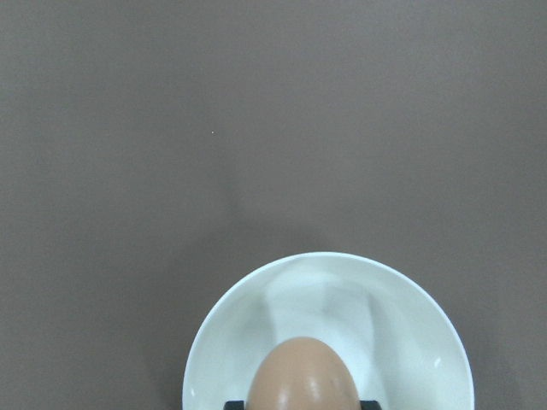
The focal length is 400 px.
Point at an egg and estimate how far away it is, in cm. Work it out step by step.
Location: (302, 376)
Edges: (255, 373), (349, 373)
Size in the image = 349 − 255 = 94 px
Actual size ≈ 3.9 cm
Distance = focal length × actual size ÷ size in the image = 400 × 3.9 ÷ 94 = 16.6 cm
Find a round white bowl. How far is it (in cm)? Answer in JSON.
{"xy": [399, 346], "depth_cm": 20.1}
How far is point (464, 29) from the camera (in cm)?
23.9
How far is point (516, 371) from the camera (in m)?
0.214
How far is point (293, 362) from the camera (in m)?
0.157
